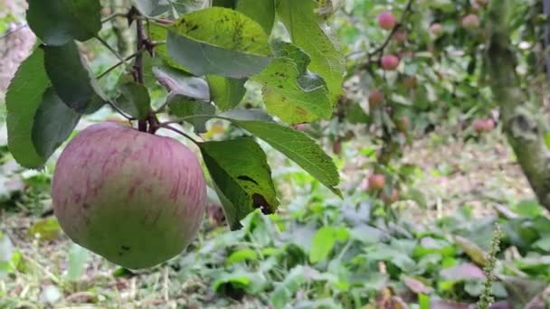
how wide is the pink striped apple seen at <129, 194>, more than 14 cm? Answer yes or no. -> no
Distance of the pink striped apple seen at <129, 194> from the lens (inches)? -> 18.7 in
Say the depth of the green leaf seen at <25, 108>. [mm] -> 507 mm
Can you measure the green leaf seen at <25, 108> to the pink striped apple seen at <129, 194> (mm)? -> 81 mm
